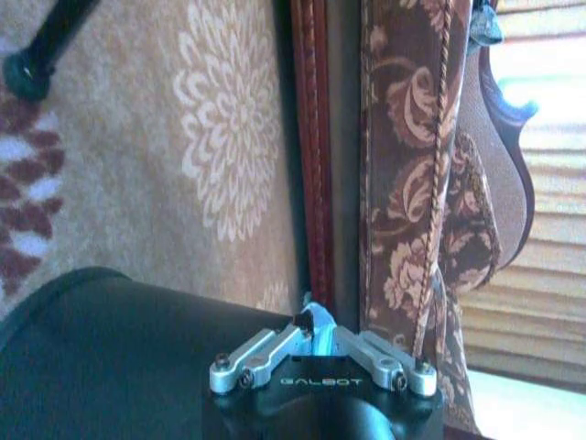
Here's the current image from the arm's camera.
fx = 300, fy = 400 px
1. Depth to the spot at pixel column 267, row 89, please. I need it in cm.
76.6cm
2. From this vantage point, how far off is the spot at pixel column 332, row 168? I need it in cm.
83.9cm
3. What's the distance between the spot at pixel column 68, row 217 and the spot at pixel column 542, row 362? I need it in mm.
3454mm
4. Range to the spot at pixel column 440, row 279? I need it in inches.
45.8in
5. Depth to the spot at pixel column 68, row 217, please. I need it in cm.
33.2cm
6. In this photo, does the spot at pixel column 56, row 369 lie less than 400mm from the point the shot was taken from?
yes
